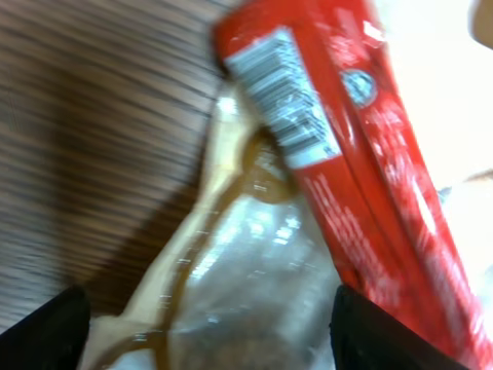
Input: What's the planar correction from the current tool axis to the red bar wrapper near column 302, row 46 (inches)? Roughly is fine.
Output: Right: 1 in and up: 3 in.
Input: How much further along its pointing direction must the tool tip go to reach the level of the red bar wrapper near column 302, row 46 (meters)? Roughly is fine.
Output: 0.02 m.
